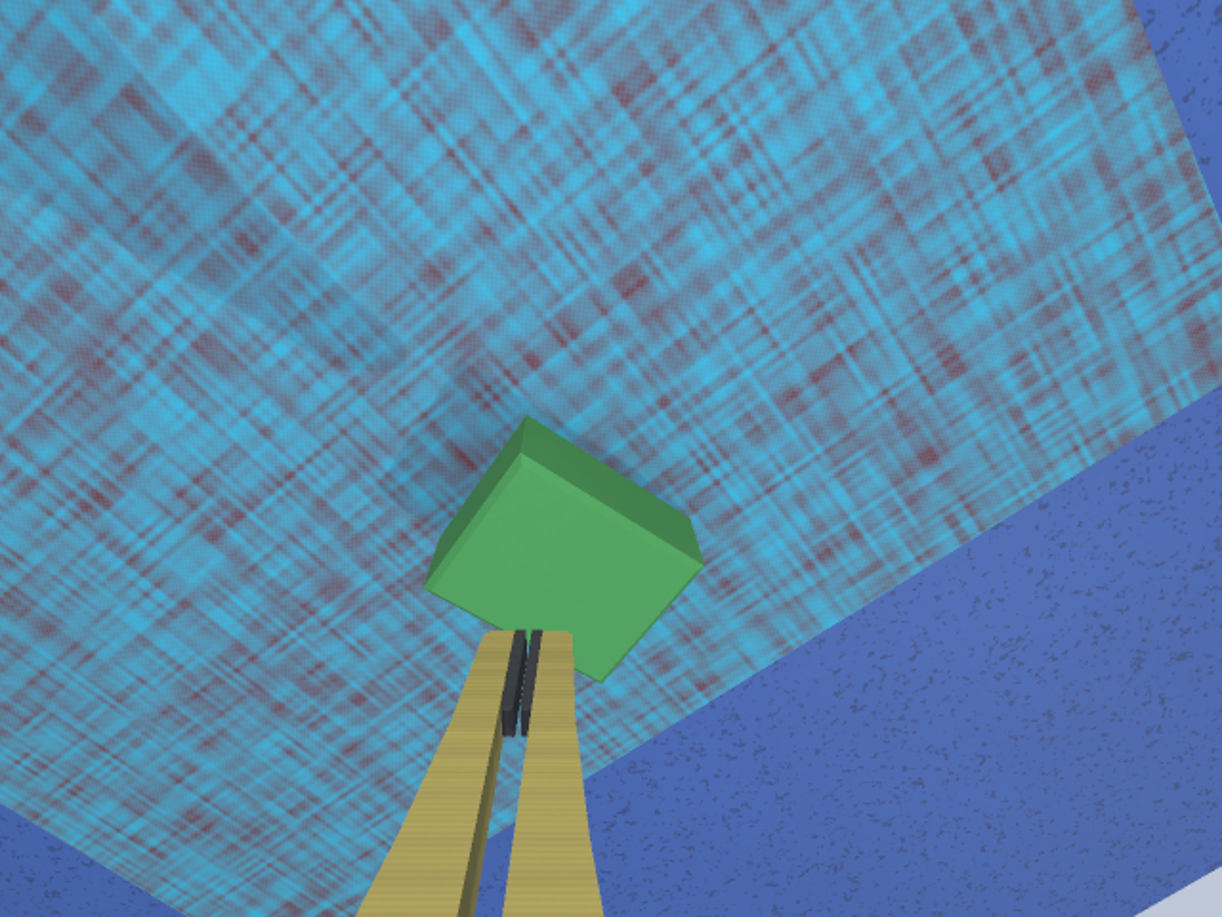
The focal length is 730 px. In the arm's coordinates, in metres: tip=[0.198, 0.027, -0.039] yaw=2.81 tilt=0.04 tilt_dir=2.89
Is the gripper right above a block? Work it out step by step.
Block: at (564, 551)
Spot straight below the gripper: (538, 540)
Gap right in the picture ≈ 0.005 m
Gap up in the picture ≈ -0.002 m
Picture right, in the arm's axes = (cos(yaw), sin(yaw)) = (cos(2.81), sin(2.81)) = (-0.946, 0.326)
Picture up, in the arm's axes = (-sin(yaw), cos(yaw)) = (-0.326, -0.946)
Move = gap right × picture right + gap up × picture up = 0.005 × (-0.946, 0.326) + (-0.002) × (-0.326, -0.946) = (-0.004, 0.004) m
Target = tip + move = (0.198, 0.027) + (-0.004, 0.004) = (0.194, 0.031) m
Distance to move = √((-0.004)² + 0.004²) = 0.006 m
Lined up (within 0.02 m)? 0.006 < 0.02, so yes
